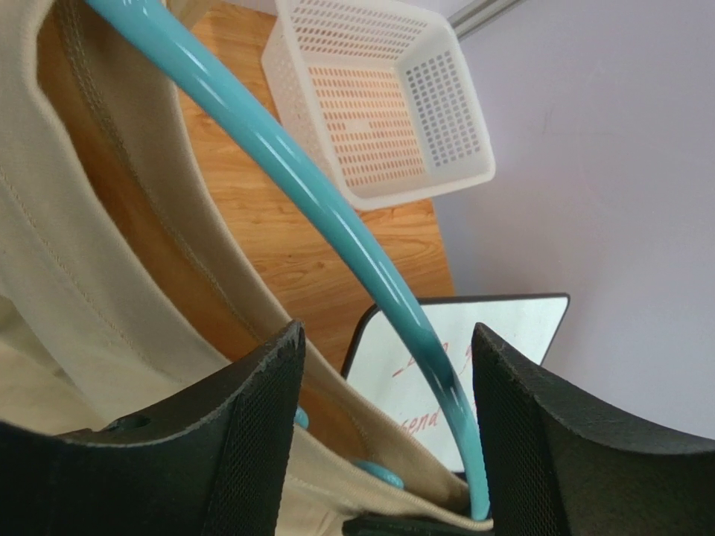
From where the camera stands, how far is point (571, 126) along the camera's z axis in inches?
26.17

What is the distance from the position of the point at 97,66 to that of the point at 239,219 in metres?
0.431

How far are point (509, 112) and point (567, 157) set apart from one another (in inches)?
4.61

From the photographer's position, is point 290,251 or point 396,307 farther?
point 290,251

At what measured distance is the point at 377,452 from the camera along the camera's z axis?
6.91 inches

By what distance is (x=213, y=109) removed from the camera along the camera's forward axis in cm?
10.1

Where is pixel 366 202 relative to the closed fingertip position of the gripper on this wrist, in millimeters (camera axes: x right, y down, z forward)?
(1, -92, 388)

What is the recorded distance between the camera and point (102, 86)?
12.4 centimetres

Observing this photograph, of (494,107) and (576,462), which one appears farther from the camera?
(494,107)

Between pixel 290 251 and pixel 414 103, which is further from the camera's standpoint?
pixel 414 103

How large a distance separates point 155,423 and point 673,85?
27.28 inches

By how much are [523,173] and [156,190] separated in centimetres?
68.1

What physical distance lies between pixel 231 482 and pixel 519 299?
508mm

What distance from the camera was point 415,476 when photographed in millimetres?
184

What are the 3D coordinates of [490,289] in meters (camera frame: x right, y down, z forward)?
(0.225, 0.036, 0.803)

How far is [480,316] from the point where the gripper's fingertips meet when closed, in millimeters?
369

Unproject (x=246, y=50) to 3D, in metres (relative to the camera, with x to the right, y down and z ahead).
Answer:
(-0.134, -0.265, 0.600)

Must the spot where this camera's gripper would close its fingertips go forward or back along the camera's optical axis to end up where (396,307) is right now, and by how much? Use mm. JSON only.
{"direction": "back", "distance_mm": 23}

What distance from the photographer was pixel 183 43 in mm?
98

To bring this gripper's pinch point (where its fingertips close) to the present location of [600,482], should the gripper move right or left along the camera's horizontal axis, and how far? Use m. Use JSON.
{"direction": "right", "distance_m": 0.020}

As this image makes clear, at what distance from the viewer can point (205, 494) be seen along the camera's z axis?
0.235ft

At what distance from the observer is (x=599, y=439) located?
0.064 metres

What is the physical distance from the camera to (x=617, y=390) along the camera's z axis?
26.51 inches

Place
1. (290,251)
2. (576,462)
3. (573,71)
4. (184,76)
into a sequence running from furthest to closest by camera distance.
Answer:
(573,71) > (290,251) > (184,76) > (576,462)

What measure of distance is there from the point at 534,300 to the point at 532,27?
405 millimetres

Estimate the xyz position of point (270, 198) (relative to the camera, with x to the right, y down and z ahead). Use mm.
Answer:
(-101, -82, 581)

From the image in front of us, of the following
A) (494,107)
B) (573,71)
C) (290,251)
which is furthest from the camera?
(494,107)
